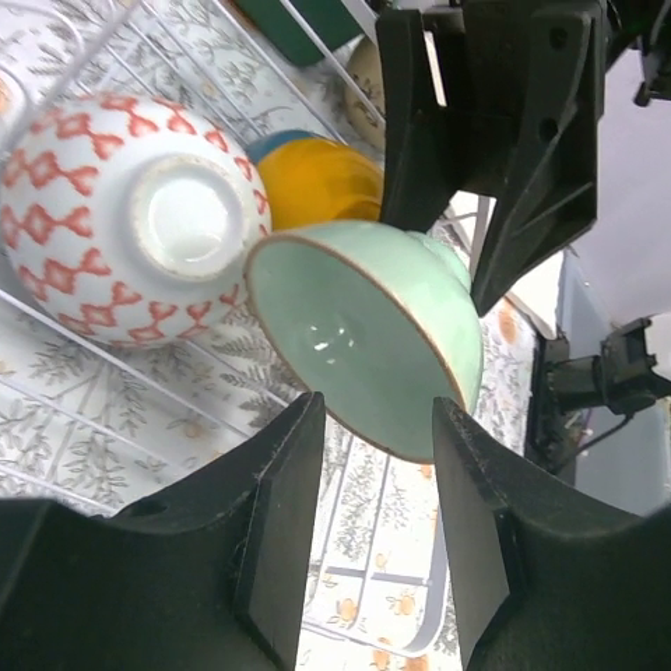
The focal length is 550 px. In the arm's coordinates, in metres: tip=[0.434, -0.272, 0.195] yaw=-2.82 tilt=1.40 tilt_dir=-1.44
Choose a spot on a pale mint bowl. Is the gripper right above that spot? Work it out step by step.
Pale mint bowl: pixel (362, 304)
Spot straight below the gripper: (103, 481)
Offset right in the image ≈ 0.040 m
Offset up in the image ≈ 0.065 m
Image right, in the arm's axes = (cos(yaw), sin(yaw)) = (cos(-2.82), sin(-2.82)) = (-0.949, -0.316)
Image up, in the arm's axes = (-sin(yaw), cos(yaw)) = (0.316, -0.949)
Move = offset right * image right + offset up * image up = 0.040 * (-0.949, -0.316) + 0.065 * (0.316, -0.949) = (-0.017, -0.074) m
New position = tip + move = (0.434, -0.272) + (-0.017, -0.074) = (0.417, -0.346) m
Length of the move = sqrt((-0.017)^2 + (-0.074)^2) = 0.076 m
Lined up (within 0.02 m)? 0.076 >= 0.02, so no
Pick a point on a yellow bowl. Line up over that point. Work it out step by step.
Yellow bowl: pixel (319, 181)
Spot straight below the gripper: (103, 481)
Offset right in the image ≈ 0.048 m
Offset up in the image ≈ 0.161 m
Image right, in the arm's axes = (cos(yaw), sin(yaw)) = (cos(-2.82), sin(-2.82)) = (-0.949, -0.316)
Image up, in the arm's axes = (-sin(yaw), cos(yaw)) = (0.316, -0.949)
Move = offset right * image right + offset up * image up = 0.048 * (-0.949, -0.316) + 0.161 * (0.316, -0.949) = (0.005, -0.168) m
New position = tip + move = (0.434, -0.272) + (0.005, -0.168) = (0.439, -0.440) m
Length of the move = sqrt(0.005^2 + (-0.168)^2) = 0.168 m
Lined up before the move (within 0.02 m)? 0.168 >= 0.02, so no
